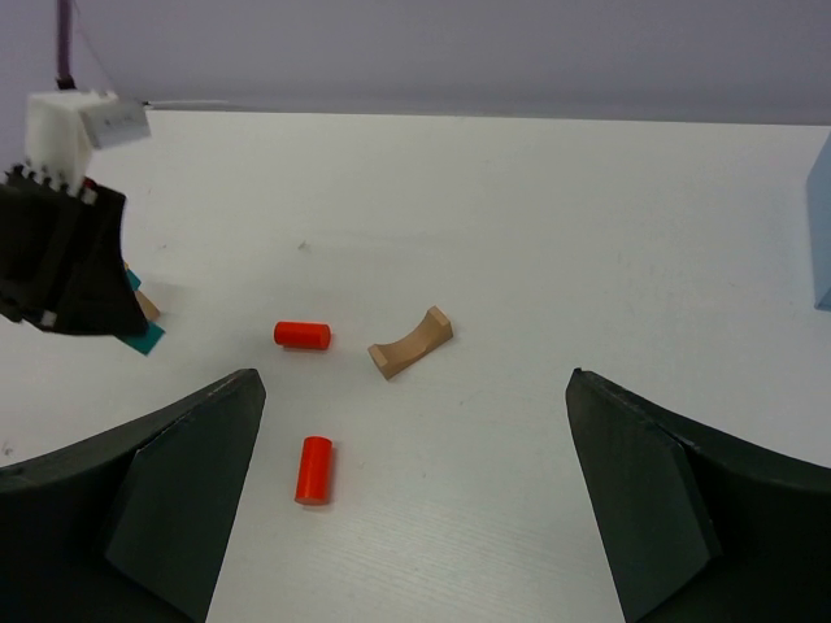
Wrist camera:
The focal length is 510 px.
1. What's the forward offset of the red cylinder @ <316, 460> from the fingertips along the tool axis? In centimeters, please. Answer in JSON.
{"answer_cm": 9.2}
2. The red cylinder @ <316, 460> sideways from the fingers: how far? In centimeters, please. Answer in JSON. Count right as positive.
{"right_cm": -7.5}
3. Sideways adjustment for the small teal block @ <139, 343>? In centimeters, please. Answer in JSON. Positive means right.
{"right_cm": -21.5}
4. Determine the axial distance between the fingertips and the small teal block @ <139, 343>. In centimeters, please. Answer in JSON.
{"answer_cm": 15.9}
